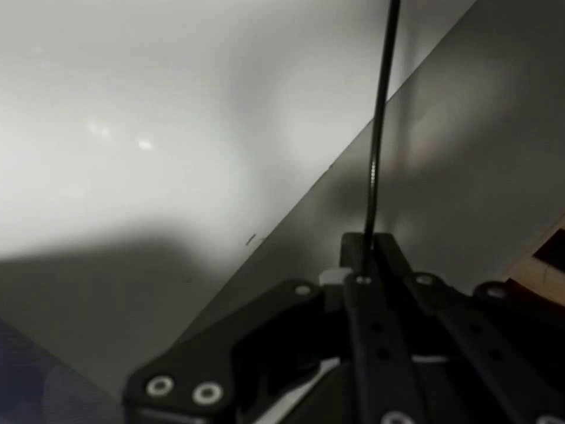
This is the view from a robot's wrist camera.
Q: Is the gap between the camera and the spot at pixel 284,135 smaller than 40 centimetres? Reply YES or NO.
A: YES.
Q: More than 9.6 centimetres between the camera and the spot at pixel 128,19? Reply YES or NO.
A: YES.
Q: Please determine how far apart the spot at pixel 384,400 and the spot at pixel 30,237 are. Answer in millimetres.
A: It comes to 166 millimetres.
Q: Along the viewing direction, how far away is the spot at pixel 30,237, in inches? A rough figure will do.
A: Around 7 inches.
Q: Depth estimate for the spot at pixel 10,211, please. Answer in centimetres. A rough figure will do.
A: Maybe 18 centimetres.
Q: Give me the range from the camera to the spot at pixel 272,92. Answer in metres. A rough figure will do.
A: It's 0.19 metres away.
